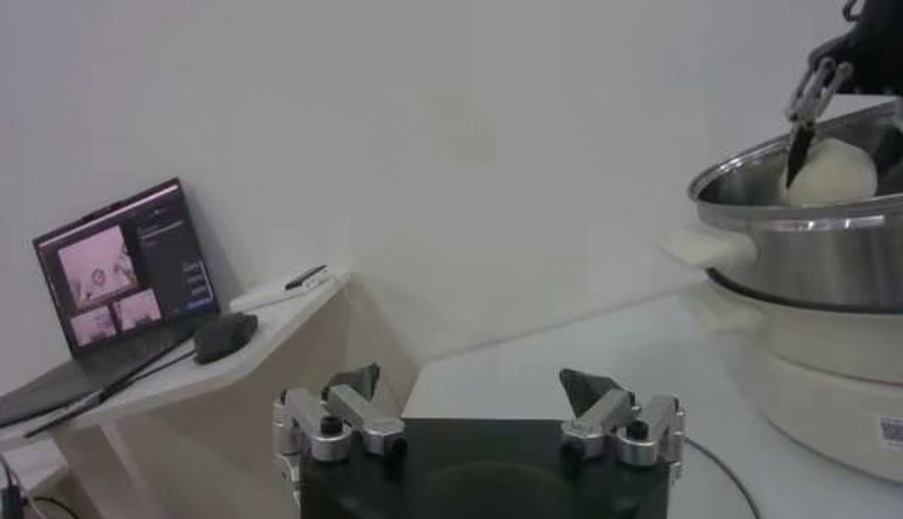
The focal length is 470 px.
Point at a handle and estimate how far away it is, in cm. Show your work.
Position in the image: (707, 247)
Endpoints: (666, 238), (754, 259)
Size in pixels = sqrt((754 - 666)^2 + (259 - 238)^2) = 90 px
True size: about 7.2 cm
Depth = focal length * true size / size in pixels = 470 * 7.2 / 90 = 37.6 cm
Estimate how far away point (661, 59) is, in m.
0.644
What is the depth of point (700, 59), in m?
0.635
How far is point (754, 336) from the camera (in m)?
0.369
